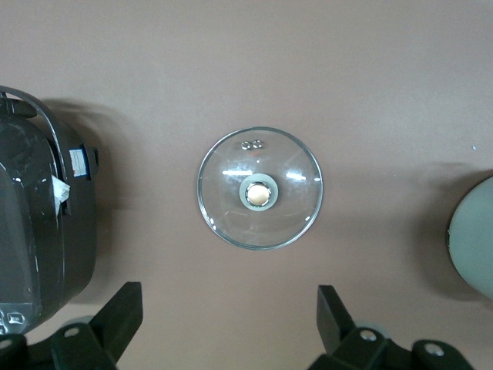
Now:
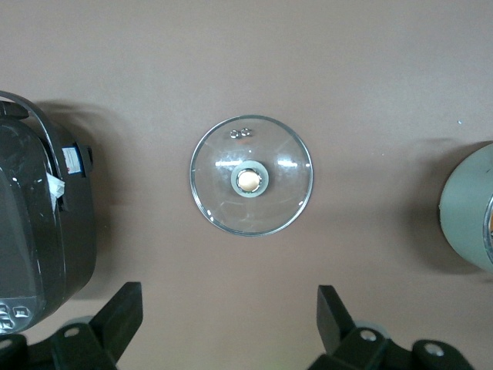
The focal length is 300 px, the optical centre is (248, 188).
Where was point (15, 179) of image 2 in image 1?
[18, 179]
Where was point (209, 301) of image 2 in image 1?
[208, 313]
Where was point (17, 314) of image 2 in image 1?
[11, 320]
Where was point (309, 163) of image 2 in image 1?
[319, 178]
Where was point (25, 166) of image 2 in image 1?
[31, 167]
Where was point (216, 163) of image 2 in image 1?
[224, 172]
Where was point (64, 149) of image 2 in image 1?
[71, 151]
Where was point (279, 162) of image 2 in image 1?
[289, 176]
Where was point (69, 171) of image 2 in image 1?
[75, 174]
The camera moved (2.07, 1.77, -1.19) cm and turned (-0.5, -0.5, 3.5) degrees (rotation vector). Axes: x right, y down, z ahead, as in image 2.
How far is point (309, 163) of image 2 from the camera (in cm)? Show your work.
Same point in image 1: (319, 178)
Lens distortion: small
Corrected for the turn = (319, 178) rotated by (0.5, 0.5, -3.5) degrees = (321, 171)
Disparity in x = 321 - 309 = 12 px
Pixels from centre = 321 - 248 = 73 px
Depth = (focal length * move right - pixels from centre * move ahead) / disparity = (300 * 2.07 - 73 * (-1.19)) / 12 = (621 - (-86.87)) / 12 = 707.87 / 12 = 59.0 cm
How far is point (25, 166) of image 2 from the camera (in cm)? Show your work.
Same point in image 1: (31, 167)
Lens distortion: small
Corrected for the turn = (31, 167) rotated by (0.5, 0.5, -3.5) degrees = (34, 178)
Disparity in y = 178 - 166 = 12 px
Pixels from centre = 178 - 188 = -10 px
Depth = (focal length * move down - pixels from centre * move ahead) / disparity = (300 * 1.77 - (-10) * (-1.19)) / 12 = (531 - 11.9) / 12 = 519.1 / 12 = 43.3 cm
